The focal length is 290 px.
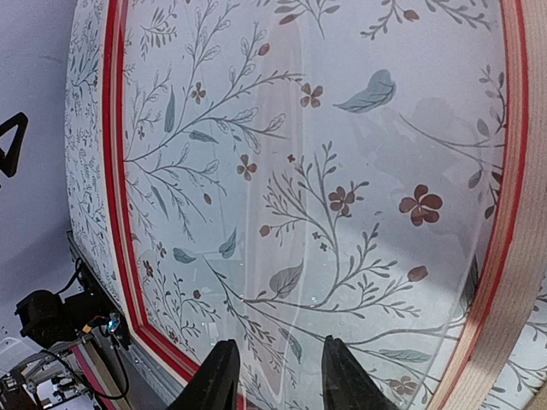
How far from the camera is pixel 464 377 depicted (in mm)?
86

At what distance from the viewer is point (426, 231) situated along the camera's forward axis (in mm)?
106

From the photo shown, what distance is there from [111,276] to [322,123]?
0.377 m

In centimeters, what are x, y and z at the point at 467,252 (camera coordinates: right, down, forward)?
(7.5, 1.9, 9.6)

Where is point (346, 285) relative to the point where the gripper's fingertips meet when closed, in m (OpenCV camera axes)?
(0.033, -0.013, 0.040)

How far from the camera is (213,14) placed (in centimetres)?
15.3

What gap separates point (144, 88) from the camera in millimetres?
215

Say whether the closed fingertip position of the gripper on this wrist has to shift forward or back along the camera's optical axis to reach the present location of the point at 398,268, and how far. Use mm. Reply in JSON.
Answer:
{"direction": "forward", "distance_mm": 22}

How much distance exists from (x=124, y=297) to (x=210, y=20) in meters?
0.293

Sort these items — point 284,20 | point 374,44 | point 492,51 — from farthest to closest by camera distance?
1. point 284,20
2. point 374,44
3. point 492,51

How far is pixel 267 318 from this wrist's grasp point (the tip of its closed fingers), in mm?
82

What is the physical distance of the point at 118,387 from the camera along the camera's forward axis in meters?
0.588

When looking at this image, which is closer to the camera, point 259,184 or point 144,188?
point 259,184

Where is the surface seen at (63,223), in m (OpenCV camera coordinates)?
(-0.466, 0.044, 0.524)

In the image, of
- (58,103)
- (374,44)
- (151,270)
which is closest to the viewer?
(374,44)

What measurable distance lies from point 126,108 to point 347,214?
22.7cm

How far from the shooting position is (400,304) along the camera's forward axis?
0.385 ft

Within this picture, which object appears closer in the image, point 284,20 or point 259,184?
point 284,20

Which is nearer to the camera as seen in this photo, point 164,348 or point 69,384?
point 164,348

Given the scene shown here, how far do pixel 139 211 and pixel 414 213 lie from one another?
23.5 centimetres

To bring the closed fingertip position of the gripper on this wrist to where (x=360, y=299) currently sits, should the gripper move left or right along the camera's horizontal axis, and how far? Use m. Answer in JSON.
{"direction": "right", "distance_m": 0.039}

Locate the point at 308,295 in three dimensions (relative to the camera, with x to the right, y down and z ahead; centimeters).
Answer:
(1.7, 4.9, 14.9)

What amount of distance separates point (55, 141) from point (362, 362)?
0.613 m

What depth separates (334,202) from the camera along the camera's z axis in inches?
5.11

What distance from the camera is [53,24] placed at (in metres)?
0.367

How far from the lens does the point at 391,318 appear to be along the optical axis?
0.397ft

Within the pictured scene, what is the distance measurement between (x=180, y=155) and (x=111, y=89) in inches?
5.11
